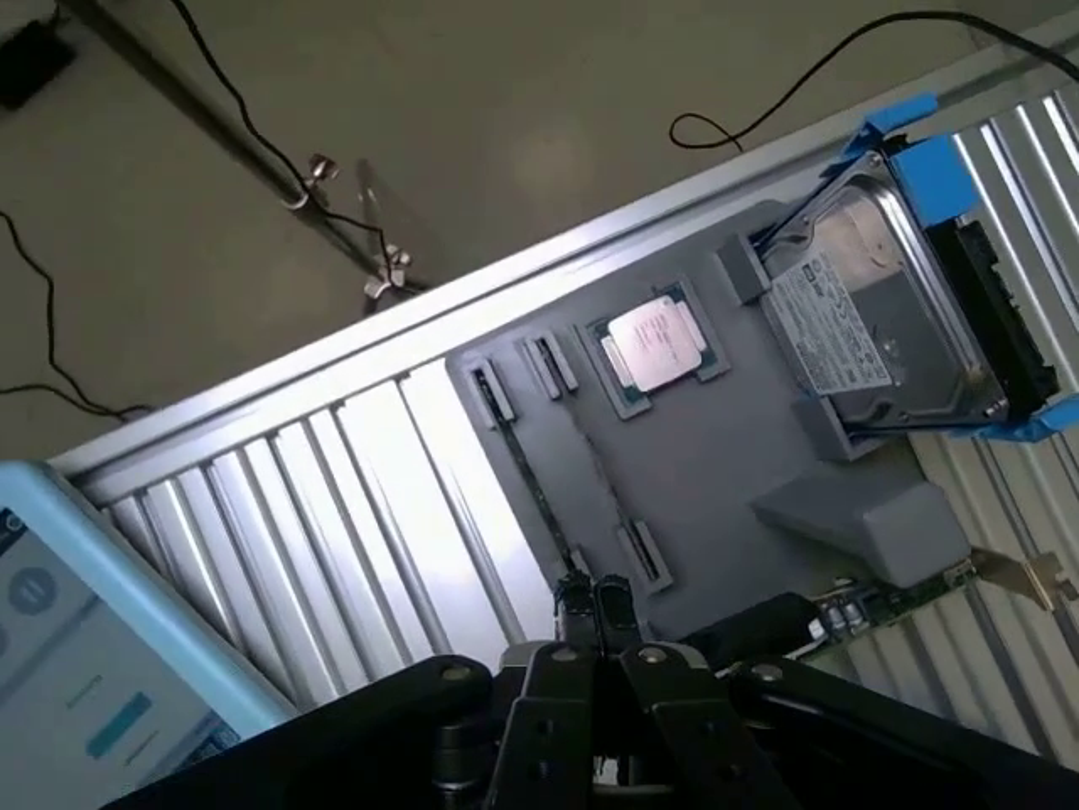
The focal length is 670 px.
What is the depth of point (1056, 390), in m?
0.210
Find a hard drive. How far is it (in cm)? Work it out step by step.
Location: (907, 350)
Opposite edges: (828, 183), (950, 423)
Span in pixels = √((950 - 828)² + (423 - 183)²) = 269 px
True span ≈ 10.0 cm
Distance = focal length × true span / span in pixels = 670 × 10.0 / 269 = 24.9 cm
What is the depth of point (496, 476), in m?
0.360
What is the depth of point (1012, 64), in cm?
37.5
